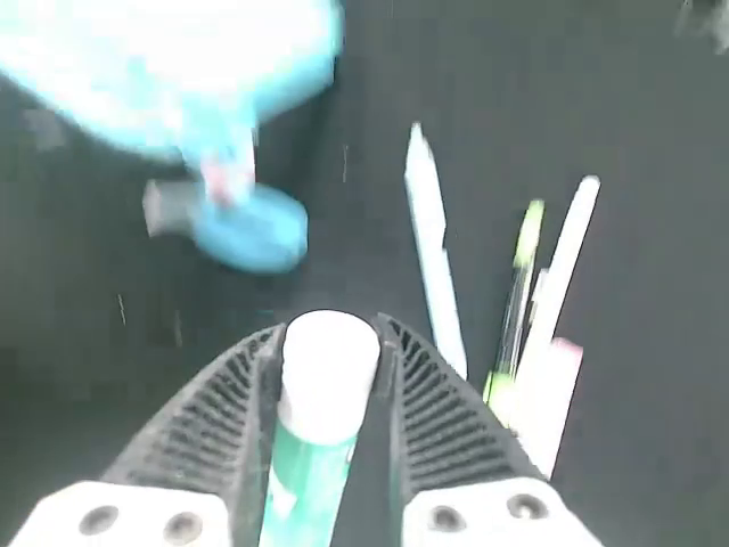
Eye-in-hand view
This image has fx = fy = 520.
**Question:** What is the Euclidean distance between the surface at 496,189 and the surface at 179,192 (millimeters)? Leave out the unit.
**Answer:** 188

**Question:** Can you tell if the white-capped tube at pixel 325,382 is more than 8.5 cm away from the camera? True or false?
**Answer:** true

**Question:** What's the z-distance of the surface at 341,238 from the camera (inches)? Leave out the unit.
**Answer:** 11.6

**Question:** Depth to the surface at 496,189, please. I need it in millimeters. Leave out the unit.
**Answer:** 323

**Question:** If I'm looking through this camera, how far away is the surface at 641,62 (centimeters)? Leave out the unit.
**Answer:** 38.0

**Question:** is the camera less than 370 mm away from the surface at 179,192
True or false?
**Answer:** true

